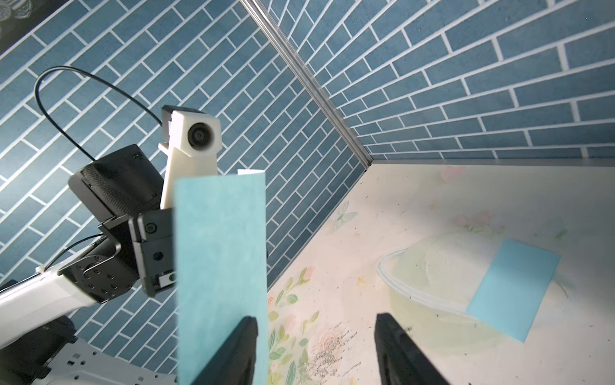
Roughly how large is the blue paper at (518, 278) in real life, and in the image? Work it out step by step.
Physical size ~ 12.2 cm
Edge pixels: (494, 327), (534, 247)
Apparent size = sqrt((534 - 494)**2 + (327 - 247)**2) = 89 px
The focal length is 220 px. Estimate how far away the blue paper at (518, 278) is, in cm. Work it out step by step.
Depth = focal length * physical size / apparent size = 220 * 12.2 / 89 = 30.2 cm
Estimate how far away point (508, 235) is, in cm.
33.6
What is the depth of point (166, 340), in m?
0.67
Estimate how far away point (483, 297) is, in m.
0.31
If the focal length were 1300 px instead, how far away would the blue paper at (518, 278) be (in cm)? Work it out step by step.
Depth = focal length * physical size / apparent size = 1300 * 12.2 / 89 = 178.2 cm
